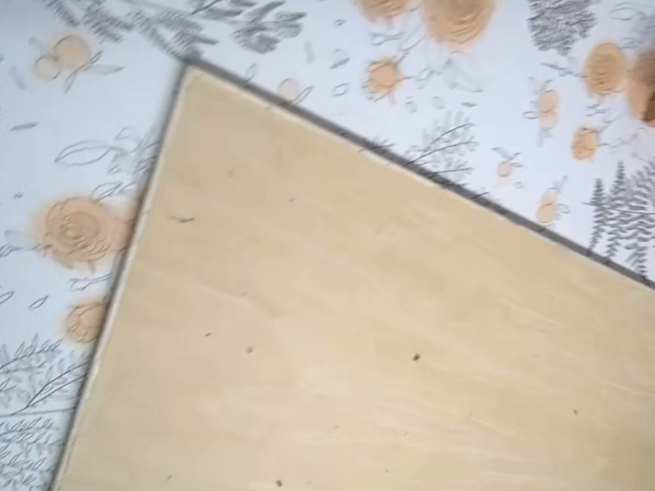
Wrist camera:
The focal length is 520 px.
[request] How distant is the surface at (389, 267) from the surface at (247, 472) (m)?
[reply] Around 0.129 meters
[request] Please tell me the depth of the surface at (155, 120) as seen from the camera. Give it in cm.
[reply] Around 22.6 centimeters
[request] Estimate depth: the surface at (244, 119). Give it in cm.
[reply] Around 23.1 centimeters
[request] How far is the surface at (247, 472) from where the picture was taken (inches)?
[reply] Around 10.8 inches
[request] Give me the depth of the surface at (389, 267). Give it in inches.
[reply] Around 10.8 inches
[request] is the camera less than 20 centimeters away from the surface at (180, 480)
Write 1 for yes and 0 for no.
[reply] 0
